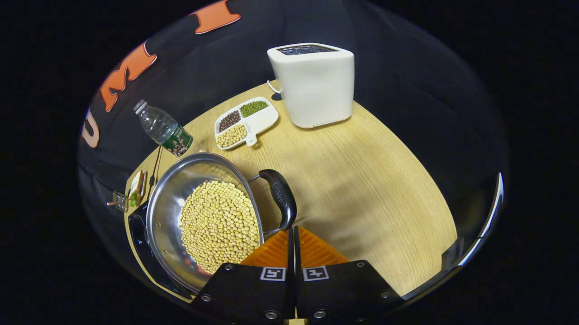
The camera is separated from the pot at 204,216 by 7.7 inches.
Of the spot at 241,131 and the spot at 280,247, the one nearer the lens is the spot at 280,247.
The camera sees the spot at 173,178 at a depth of 8.0 inches.
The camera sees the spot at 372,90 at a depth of 17.2 inches.
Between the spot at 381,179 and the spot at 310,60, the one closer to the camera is the spot at 310,60.
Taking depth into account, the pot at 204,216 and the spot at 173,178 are 4.0 inches apart.
